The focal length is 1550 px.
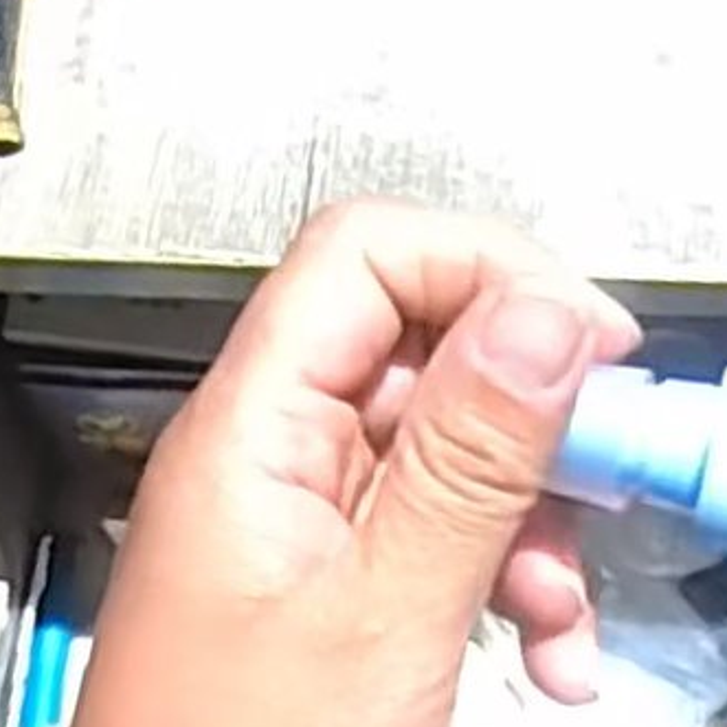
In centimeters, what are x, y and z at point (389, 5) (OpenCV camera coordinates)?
(0.6, -7.8, 33.2)

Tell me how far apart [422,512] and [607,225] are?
0.112m

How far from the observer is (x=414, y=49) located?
32.8 cm

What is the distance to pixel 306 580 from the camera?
21.9 cm

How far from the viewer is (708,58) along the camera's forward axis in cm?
32.7

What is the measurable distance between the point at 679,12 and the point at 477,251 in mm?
126

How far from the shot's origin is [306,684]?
211 mm

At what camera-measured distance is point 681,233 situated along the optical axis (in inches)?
12.09

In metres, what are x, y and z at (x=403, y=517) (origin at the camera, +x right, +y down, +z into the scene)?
(0.005, 0.021, 0.216)

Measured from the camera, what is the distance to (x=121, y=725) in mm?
215

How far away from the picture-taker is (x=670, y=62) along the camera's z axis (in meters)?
0.326

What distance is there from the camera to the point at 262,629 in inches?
8.44

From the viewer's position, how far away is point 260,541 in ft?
0.723

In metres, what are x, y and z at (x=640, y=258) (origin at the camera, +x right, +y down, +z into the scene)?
(0.055, -0.021, 0.305)

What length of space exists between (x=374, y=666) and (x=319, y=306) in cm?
5.3
